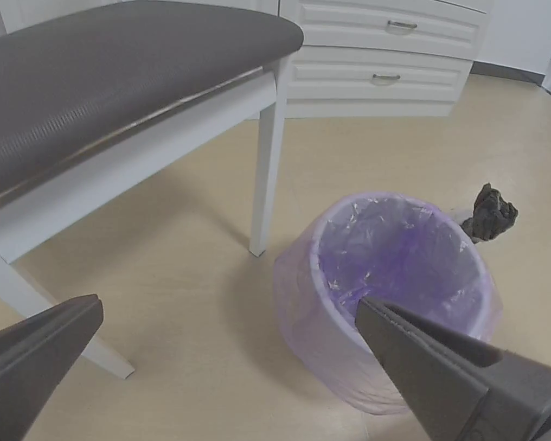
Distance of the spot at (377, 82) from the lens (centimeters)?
86.9
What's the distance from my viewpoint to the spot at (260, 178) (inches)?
16.6
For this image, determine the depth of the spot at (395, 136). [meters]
0.925
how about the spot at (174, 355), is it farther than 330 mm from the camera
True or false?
True
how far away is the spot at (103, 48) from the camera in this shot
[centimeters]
17.3
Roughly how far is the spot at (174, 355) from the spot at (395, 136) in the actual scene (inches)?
35.9
